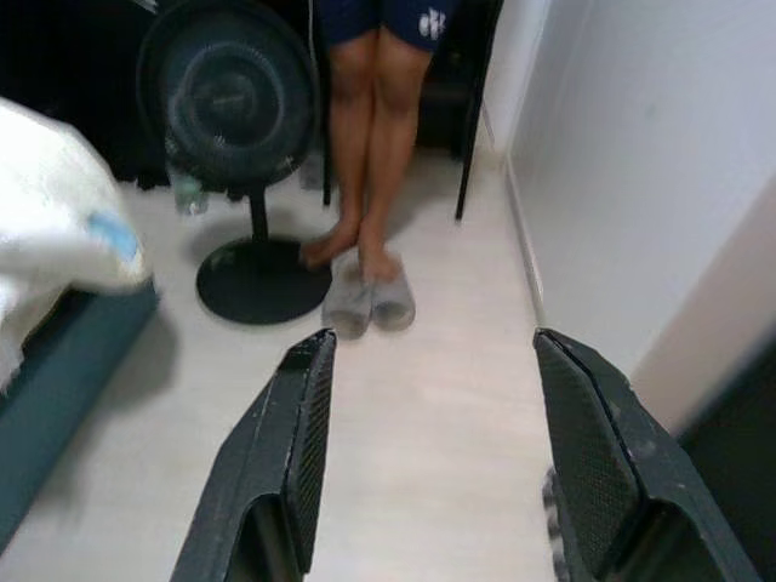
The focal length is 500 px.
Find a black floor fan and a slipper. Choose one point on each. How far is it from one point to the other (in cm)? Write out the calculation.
Black floor fan: pixel (227, 84), depth ≈ 88.6 cm
Slipper: pixel (348, 297), depth ≈ 114.7 cm
Gap across the image ≈ 43.5 cm
Depth gap = 114.7 - 88.6 = 26.1 cm
Straight-line distance = sqrt(gap across the image^2 + depth gap^2) = sqrt(43.5^2 + 26.1^2) = 50.7 cm
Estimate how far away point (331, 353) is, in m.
0.105
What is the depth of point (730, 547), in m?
0.060
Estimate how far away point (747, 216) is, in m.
0.539
